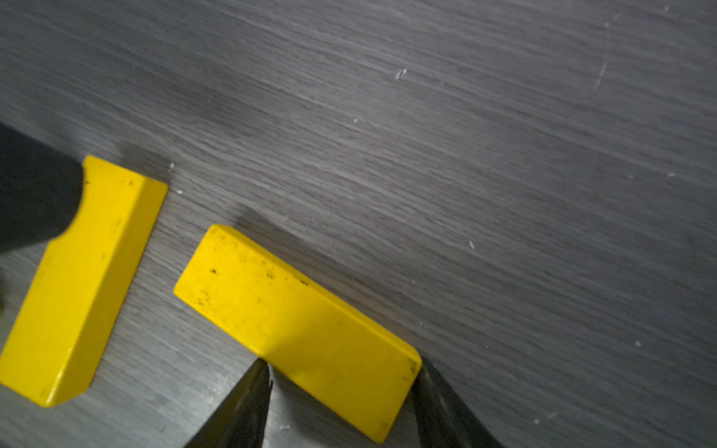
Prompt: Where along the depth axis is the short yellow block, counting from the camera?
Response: It's about 89 millimetres away.

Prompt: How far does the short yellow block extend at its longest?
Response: Around 89 millimetres, longest side.

